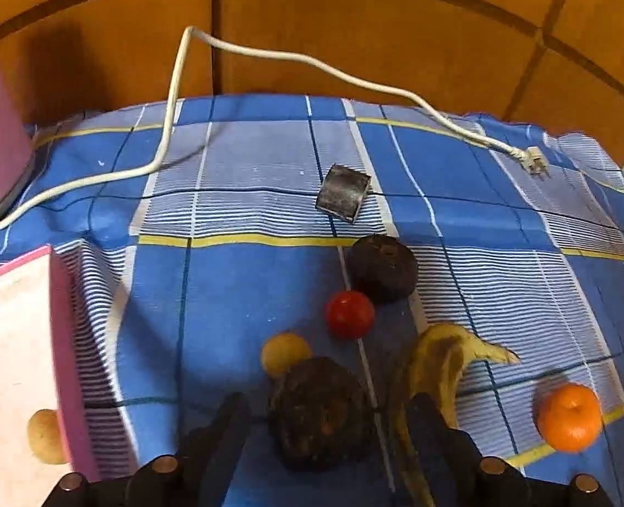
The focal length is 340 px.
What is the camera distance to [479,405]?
158mm

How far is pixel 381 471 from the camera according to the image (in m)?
0.13

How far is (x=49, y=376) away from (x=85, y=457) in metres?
0.06

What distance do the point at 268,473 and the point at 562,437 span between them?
0.517 ft

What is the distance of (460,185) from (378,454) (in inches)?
9.40

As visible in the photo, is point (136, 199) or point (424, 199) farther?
point (424, 199)

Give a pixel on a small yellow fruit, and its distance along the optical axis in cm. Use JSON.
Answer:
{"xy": [285, 354], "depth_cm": 14.7}

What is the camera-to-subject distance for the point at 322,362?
5.41 inches

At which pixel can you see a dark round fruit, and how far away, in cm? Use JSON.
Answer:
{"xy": [383, 268], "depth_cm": 18.5}

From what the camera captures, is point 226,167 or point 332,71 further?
point 332,71

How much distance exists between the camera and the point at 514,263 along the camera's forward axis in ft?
0.77

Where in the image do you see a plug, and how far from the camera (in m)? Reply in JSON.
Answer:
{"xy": [532, 161], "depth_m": 0.327}

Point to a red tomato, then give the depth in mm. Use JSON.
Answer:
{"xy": [350, 313], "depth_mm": 165}

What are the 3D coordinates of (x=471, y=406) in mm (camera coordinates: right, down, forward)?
(88, 82, 157)

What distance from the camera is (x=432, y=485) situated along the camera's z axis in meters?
0.07

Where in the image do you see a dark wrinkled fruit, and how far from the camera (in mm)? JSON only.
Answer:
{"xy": [322, 418], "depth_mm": 122}

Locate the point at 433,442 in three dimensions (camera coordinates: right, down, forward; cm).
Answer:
(3.4, 5.1, 7.9)

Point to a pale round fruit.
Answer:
(47, 435)

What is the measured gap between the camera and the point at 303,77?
34.9 cm

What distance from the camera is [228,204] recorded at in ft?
0.75

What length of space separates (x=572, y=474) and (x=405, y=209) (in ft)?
0.73

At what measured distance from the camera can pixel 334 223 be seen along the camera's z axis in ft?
0.76

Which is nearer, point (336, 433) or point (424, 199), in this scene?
point (336, 433)
